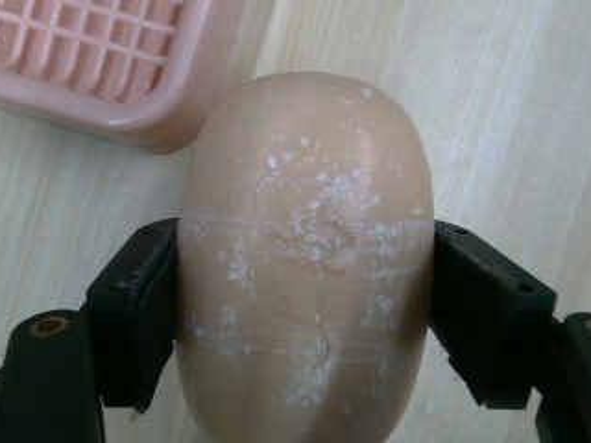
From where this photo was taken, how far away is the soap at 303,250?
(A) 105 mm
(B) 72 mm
B
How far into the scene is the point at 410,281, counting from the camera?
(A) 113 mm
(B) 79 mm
B
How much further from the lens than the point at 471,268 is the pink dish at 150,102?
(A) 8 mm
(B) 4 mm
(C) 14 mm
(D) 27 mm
D
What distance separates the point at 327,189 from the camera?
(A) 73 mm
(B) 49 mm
A
